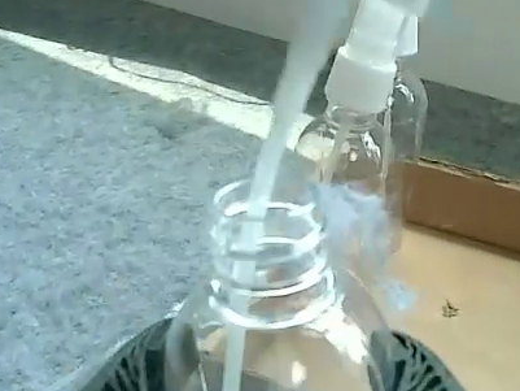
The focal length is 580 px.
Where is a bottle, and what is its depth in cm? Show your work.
Position in the image: (317, 340)
Edges: (165, 356), (392, 360)
Apparent size = sqrt((392 - 165)^2 + (360 - 356)^2) = 227 px
Real size ≈ 4.2 cm
Depth = focal length * real size / apparent size = 580 * 4.2 / 227 = 10.7 cm
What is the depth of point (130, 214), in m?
0.329
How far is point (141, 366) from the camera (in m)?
0.106
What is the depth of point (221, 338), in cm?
10.5
